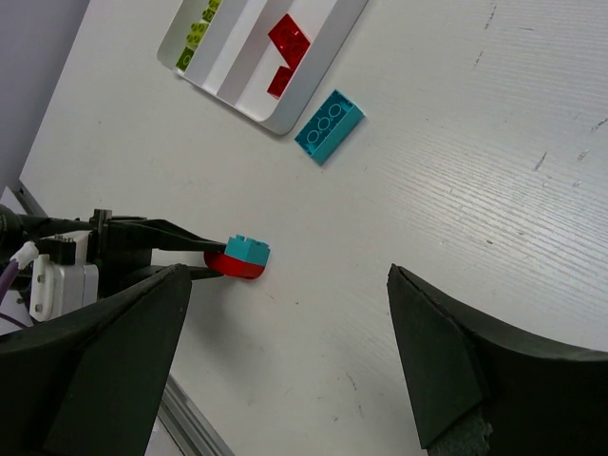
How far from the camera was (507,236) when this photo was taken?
275 millimetres

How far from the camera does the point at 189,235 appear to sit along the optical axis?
1.273 ft

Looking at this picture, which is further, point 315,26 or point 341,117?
point 315,26

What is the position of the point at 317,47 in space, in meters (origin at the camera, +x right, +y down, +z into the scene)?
(0.013, -0.186, 0.370)

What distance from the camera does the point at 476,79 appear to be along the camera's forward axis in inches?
12.08

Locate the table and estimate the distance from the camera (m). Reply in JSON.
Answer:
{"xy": [456, 190], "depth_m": 0.300}

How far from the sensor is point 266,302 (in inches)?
15.17

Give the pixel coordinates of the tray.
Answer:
[237,43]

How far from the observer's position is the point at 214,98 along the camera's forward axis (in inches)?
19.29

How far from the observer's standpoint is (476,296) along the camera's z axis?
27.9 cm

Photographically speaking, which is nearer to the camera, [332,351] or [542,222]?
[542,222]

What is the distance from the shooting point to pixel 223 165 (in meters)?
0.457

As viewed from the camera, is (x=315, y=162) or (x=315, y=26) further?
(x=315, y=26)

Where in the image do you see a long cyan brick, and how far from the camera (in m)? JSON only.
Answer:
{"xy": [330, 125], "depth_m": 0.355}

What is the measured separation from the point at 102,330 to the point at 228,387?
1.117ft

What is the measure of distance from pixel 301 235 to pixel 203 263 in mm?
141

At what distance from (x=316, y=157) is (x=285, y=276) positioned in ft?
0.405

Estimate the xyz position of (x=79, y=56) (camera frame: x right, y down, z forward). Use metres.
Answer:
(-0.461, -0.363, 0.754)

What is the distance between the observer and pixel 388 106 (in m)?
0.348

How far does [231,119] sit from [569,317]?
399mm
